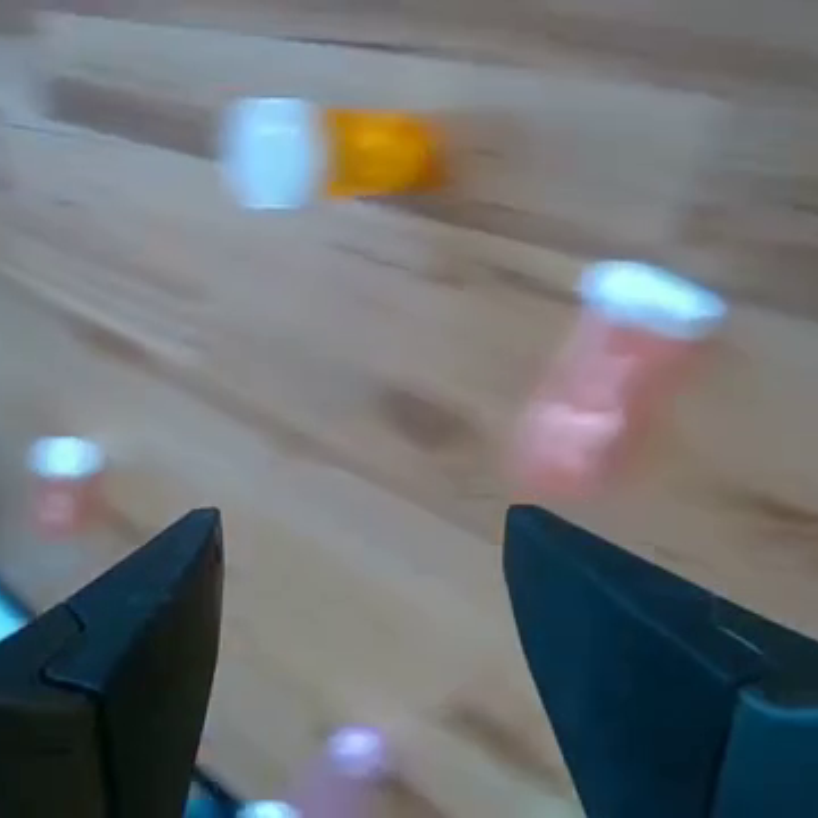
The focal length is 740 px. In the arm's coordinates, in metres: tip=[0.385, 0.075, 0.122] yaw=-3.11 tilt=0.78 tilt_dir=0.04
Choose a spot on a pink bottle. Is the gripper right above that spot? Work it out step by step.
Pink bottle: at (650, 314)
Going straight down, the gripper lands at: (673, 364)
Offset right in the picture ≈ -0.008 m
Offset up in the picture ≈ 0.012 m
Picture right, in the arm's axes = (cos(yaw), sin(yaw)) = (cos(-3.11), sin(-3.11)) = (-1.000, -0.032)
Picture up, in the arm's axes = (-sin(yaw), cos(yaw)) = (0.032, -1.000)
Move = offset right × picture right + offset up × picture up = -0.008 × (-1.000, -0.032) + 0.012 × (0.032, -1.000) = (0.008, -0.012) m
Target = tip + move = (0.385, 0.075) + (0.008, -0.012) = (0.393, 0.063) m
Distance to move = √(0.008² + (-0.012)²) = 0.014 m
Lined up (within 0.02 m)? 0.014 < 0.02, so yes
